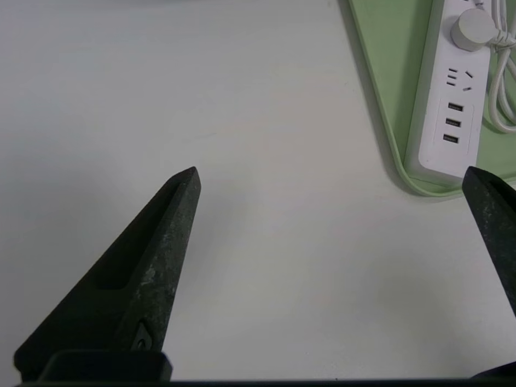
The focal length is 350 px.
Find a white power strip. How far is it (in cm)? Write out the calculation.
Location: (448, 105)
Edges: (419, 80), (485, 91)
Apparent span = √((485 − 419)² + (91 − 80)²) = 67 px
True span ≈ 5.4 cm
Depth = focal length × true span / apparent span = 350 × 5.4 / 67 = 28.2 cm
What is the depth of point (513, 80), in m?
0.33
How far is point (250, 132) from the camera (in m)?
0.30
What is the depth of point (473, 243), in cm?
30.1
